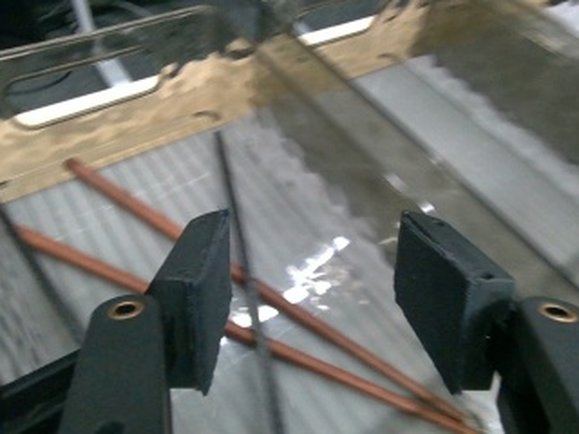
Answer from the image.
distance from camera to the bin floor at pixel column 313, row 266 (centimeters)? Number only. 21.9
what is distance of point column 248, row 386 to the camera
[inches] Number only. 7.1
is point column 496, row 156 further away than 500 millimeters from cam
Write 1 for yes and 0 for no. 0
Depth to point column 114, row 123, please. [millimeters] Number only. 240
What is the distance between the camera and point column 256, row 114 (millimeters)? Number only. 234
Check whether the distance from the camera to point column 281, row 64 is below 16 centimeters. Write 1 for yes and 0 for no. 0
